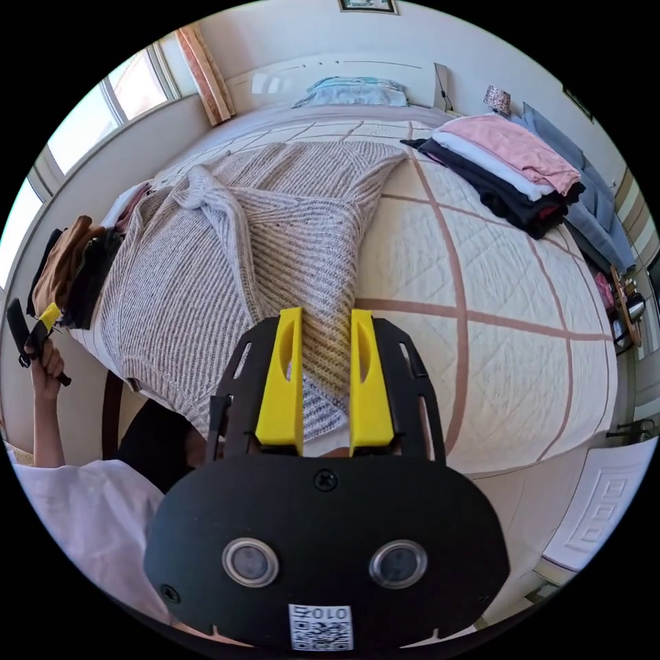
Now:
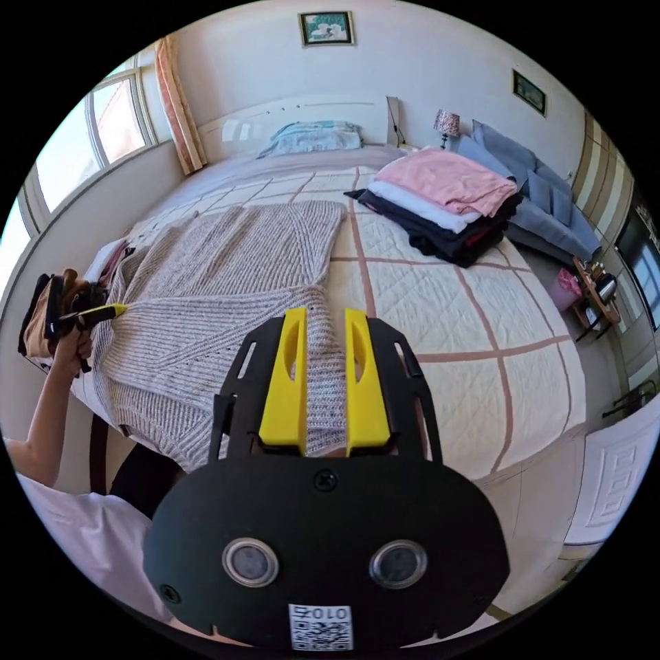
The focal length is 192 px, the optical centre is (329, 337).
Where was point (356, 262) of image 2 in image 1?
[427, 205]
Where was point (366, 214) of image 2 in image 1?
[429, 163]
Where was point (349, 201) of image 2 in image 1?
[408, 148]
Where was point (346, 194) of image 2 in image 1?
[402, 142]
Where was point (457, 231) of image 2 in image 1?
[533, 199]
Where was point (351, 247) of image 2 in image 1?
[419, 190]
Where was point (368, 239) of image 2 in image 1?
[437, 186]
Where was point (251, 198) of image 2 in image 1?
[294, 137]
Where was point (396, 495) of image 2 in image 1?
on the gripper
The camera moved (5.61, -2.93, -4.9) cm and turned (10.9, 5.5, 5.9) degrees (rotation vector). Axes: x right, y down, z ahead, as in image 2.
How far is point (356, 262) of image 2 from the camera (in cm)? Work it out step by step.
Match in image 1: (427, 205)
Lens distortion: too large to triangulate
Depth by eye ≈ 31.2 cm
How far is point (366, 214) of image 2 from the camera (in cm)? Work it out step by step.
Match in image 1: (429, 163)
Lens distortion: too large to triangulate
Depth by eye ≈ 40.0 cm
